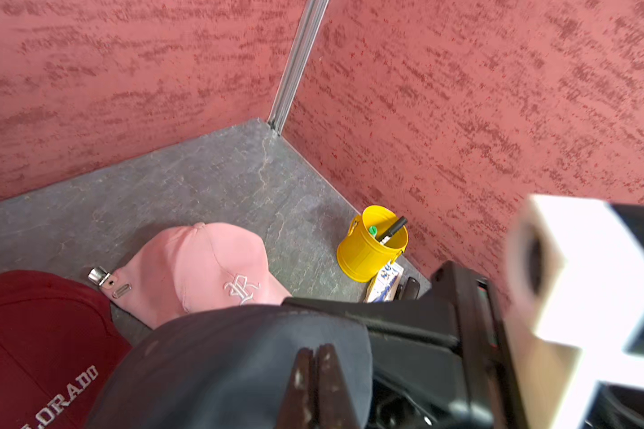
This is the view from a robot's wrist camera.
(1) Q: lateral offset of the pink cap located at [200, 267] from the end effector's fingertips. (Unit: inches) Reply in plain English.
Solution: The left/right gap between the gripper fingers and the pink cap located at [200, 267] measures 6.3 inches left.
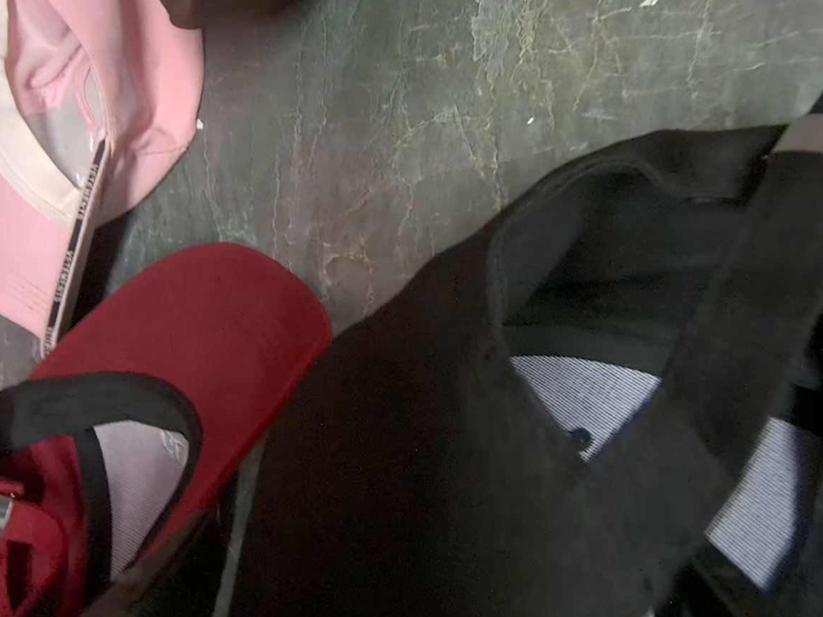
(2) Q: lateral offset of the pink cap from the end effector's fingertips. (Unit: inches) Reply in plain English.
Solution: The left/right gap between the gripper fingers and the pink cap measures 9.9 inches left.
